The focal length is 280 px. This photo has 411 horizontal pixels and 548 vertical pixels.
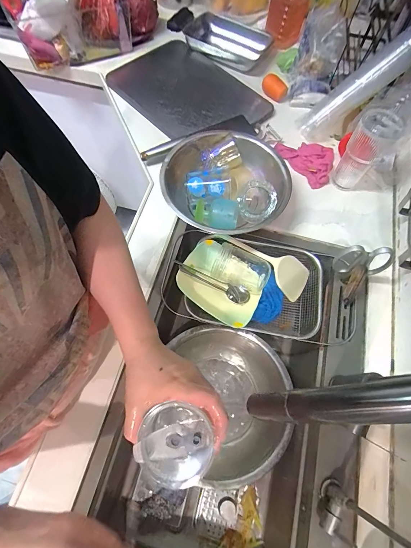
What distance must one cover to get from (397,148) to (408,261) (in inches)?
15.45

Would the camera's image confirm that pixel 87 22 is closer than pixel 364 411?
No

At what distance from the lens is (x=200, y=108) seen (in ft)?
2.69

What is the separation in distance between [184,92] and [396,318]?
847mm

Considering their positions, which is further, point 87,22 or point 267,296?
point 87,22

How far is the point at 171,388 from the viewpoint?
0.31 meters

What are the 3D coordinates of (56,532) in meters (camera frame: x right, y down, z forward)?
(-0.147, 0.256, 0.264)

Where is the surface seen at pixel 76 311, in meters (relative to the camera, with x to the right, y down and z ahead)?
(-0.166, 0.050, 0.358)

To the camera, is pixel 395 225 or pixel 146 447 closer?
pixel 146 447

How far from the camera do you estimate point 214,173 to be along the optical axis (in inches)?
25.06

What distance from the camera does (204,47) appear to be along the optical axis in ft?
3.01

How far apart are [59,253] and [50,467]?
1.365ft

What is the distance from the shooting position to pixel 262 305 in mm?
652

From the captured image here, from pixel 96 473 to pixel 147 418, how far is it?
0.26 m

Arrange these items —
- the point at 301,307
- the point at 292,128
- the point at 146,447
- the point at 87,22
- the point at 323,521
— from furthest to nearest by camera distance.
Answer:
the point at 87,22 → the point at 292,128 → the point at 301,307 → the point at 323,521 → the point at 146,447

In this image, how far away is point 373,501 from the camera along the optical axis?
45.9cm

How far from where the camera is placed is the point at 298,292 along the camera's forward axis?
630mm

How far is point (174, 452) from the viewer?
11.94 inches

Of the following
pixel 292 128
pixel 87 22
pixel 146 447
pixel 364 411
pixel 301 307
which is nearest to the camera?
pixel 364 411

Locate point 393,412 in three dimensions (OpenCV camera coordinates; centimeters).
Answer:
(12.3, 9.1, 18.1)

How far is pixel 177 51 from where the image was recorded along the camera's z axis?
1.00 metres

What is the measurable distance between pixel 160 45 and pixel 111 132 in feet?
1.13

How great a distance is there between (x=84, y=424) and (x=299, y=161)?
777 mm
